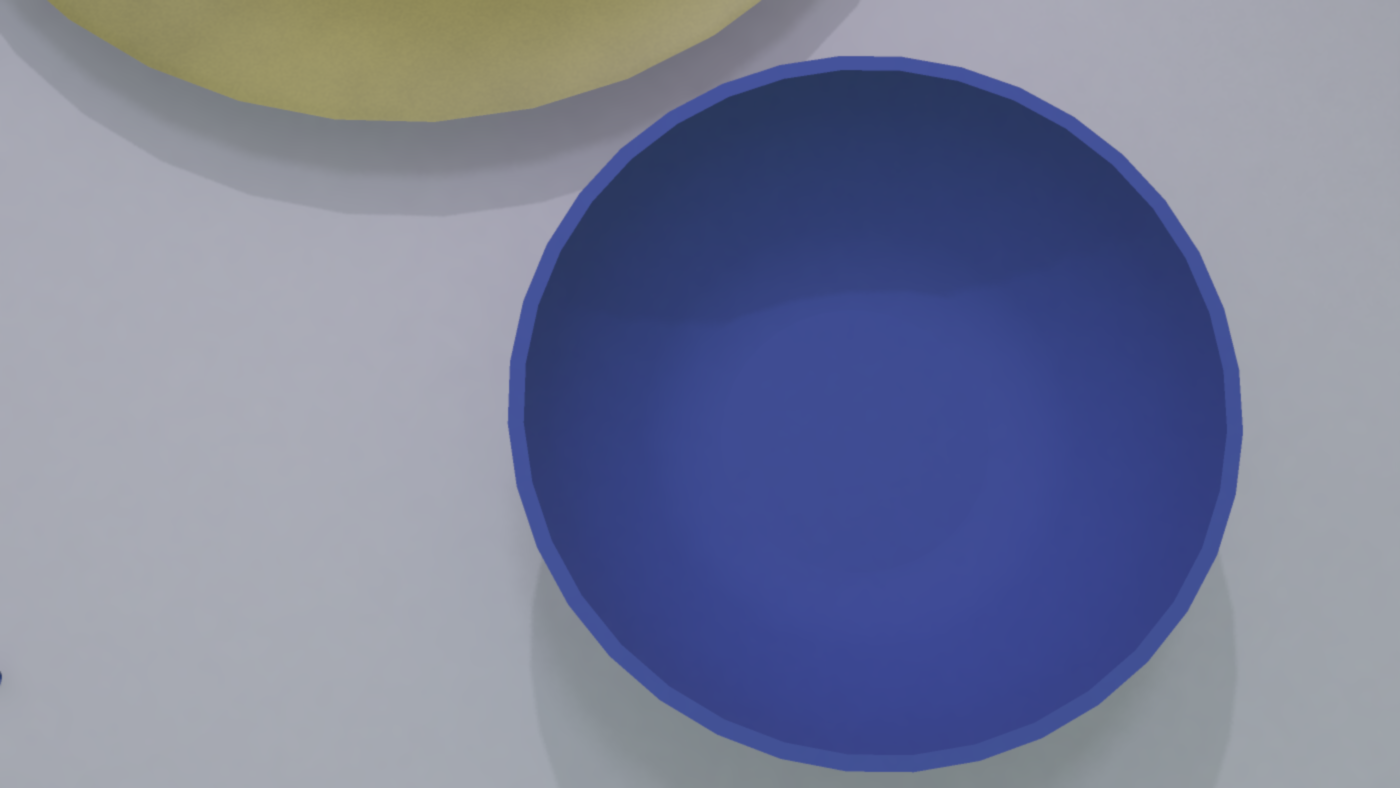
<question>Find the distance between the surface at (1186, 406) and the camera. I need it in metres. A rough figure will do. Digits only.</question>
<answer>0.33</answer>
<question>Find the distance between the bowl seen at (875, 414) and the camera. I need it in metres. A rough figure will do. Digits only.</question>
<answer>0.36</answer>
<question>Find the distance between the surface at (889, 645) and the camera. I need it in metres. A rough figure will do. Digits only.</question>
<answer>0.34</answer>
<question>Find the distance between the surface at (966, 229) and the camera. I need it in metres. A rough figure will do. Digits only.</question>
<answer>0.36</answer>
